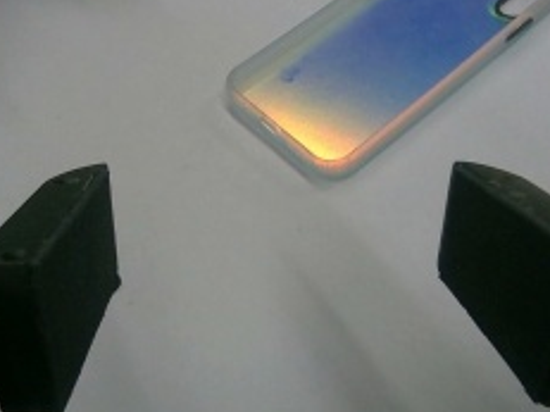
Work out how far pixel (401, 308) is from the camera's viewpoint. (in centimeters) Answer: about 16.3 centimeters
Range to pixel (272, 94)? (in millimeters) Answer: about 225 millimeters
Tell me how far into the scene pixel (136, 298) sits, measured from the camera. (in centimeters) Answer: about 18.1 centimeters
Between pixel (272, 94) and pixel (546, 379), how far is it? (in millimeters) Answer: about 169 millimeters
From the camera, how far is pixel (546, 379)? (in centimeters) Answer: about 8.0 centimeters
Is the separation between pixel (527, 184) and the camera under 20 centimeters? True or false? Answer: true
